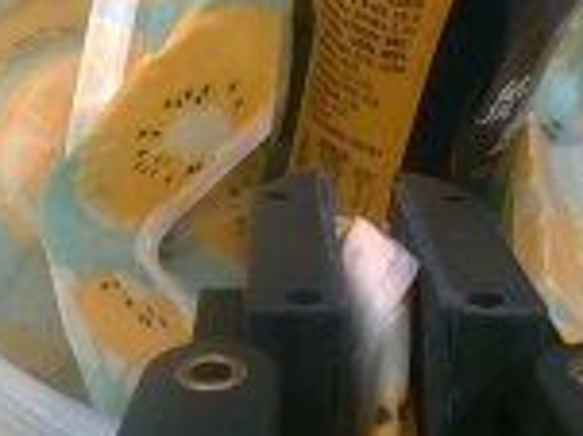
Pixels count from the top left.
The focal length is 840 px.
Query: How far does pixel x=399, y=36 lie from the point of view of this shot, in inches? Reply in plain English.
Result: It's about 5.4 inches away.
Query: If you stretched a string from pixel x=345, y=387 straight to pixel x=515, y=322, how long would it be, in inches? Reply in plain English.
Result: Roughly 0.7 inches.
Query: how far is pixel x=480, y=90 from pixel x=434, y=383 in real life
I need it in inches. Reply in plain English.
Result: That's roughly 2.6 inches.
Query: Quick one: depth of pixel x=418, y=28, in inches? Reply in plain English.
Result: Pixel x=418, y=28 sits about 5.3 inches away.
